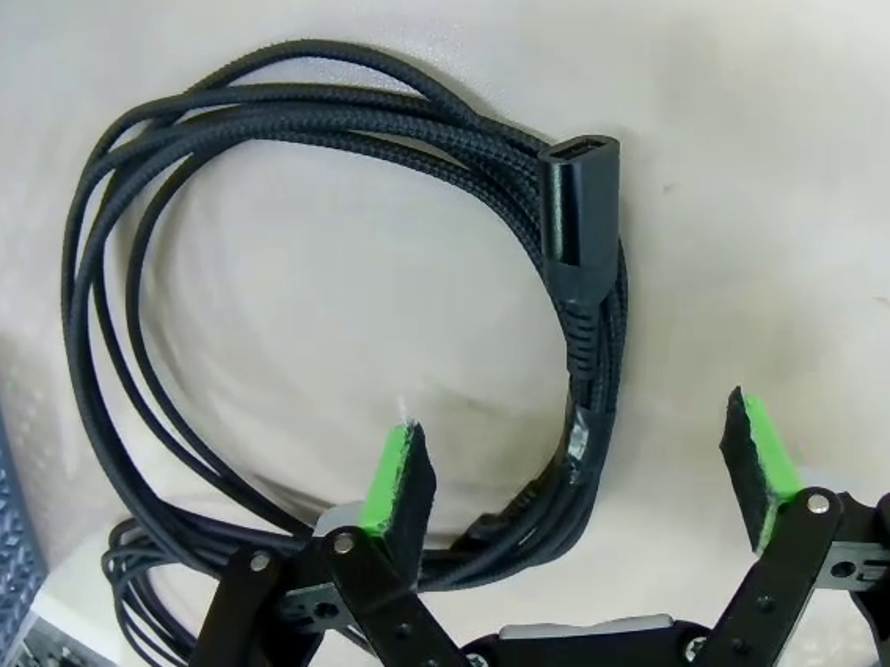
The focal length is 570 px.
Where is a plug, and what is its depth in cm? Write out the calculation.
Position in the image: (579, 203)
Edges: (579, 137), (579, 305)
Span in pixels = 305 - 137 = 168 px
Actual span ≈ 3.3 cm
Distance = focal length * actual span / span in pixels = 570 * 3.3 / 168 = 11.2 cm
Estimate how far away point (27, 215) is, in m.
0.148
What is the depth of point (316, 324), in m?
0.155
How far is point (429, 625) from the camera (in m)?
0.079
